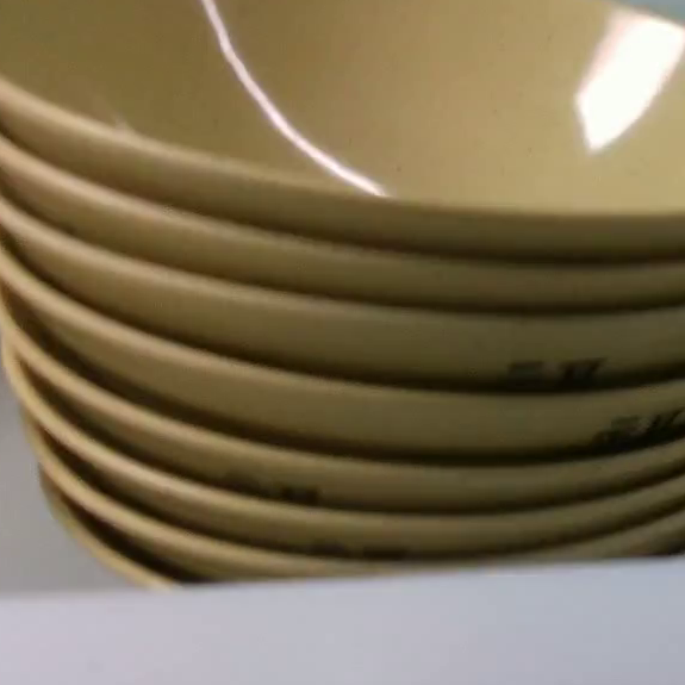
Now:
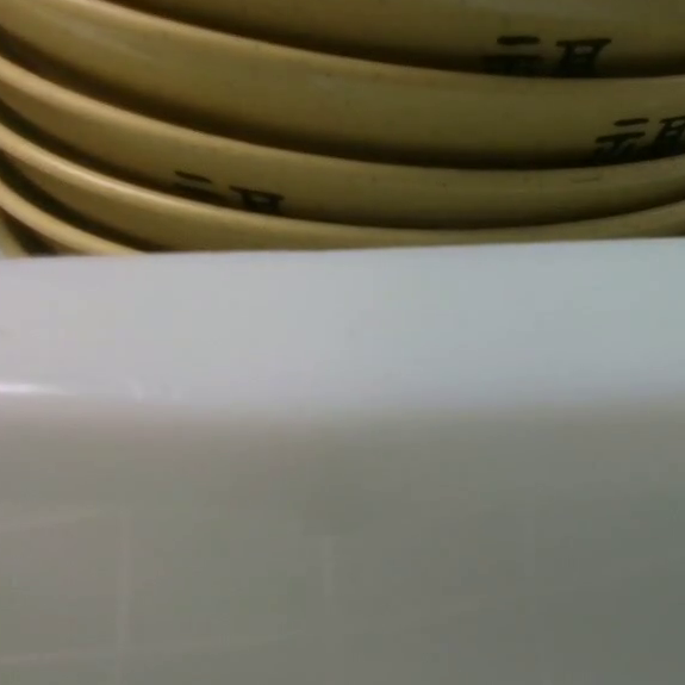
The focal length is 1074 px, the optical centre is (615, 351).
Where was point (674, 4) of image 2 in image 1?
[659, 329]
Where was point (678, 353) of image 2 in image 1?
[663, 677]
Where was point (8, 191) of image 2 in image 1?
[77, 483]
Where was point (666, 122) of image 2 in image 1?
[656, 417]
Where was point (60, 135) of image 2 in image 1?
[125, 438]
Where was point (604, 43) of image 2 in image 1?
[600, 362]
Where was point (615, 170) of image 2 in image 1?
[610, 463]
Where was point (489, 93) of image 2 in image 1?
[501, 409]
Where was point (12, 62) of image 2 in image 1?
[89, 378]
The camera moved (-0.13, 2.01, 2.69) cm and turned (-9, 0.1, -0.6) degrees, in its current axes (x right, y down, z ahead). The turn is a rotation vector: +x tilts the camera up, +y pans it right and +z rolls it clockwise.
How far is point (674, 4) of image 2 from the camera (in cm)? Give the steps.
Same point in image 1: (659, 329)
Lens distortion: small
Corrected for the turn = (659, 329) rotated by (9, -0.1, 0.6) degrees = (659, 159)
Disparity in y = 159 - 4 = 155 px
Pixels from centre = 159 - 351 = -192 px
Depth = (focal length × move down - pixels from centre × move ahead) / disparity = (1074 × 2.01 - (-192) × 2.69) / 155 = (2158.74 - (-516.48)) / 155 = 2675.22 / 155 = 17.3 cm
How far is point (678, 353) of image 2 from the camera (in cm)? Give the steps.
Same point in image 1: (663, 677)
Lens distortion: small
Corrected for the turn = (663, 677) rotated by (9, -0.1, 0.6) degrees = (657, 500)
Disparity in y = 500 - 353 = 147 px
Pixels from centre = 500 - 351 = 149 px
Depth = (focal length × move down - pixels from centre × move ahead) / disparity = (1074 × 2.01 - 149 × 2.69) / 147 = (2158.74 - 400.81) / 147 = 1757.93 / 147 = 12.0 cm
